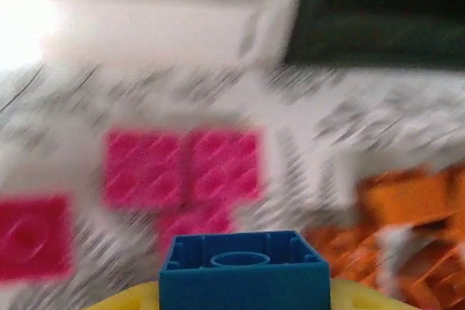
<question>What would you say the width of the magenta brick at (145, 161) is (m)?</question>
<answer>0.031 m</answer>
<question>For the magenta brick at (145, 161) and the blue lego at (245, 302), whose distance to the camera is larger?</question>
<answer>The magenta brick</answer>
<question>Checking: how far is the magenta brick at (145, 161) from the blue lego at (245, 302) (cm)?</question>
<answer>11.1 cm</answer>
